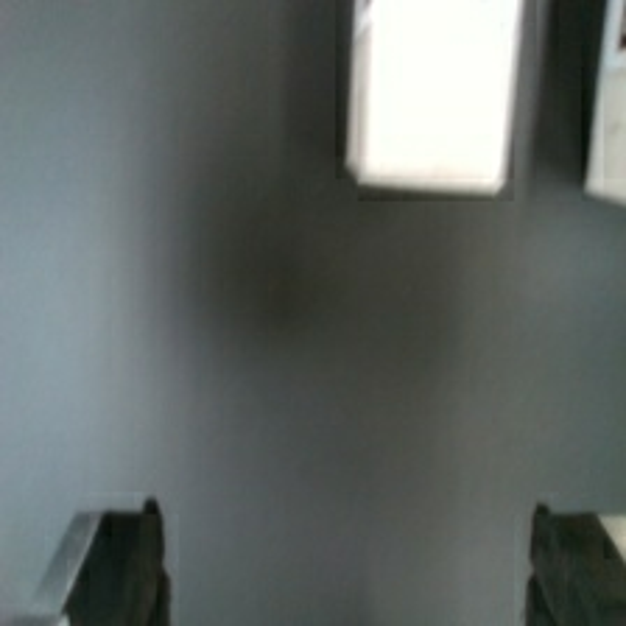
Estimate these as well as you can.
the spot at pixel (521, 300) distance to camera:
5.4 in.
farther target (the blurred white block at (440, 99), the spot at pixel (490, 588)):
The spot at pixel (490, 588).
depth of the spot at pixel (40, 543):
5.4 in.
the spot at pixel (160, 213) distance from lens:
5.1 in.
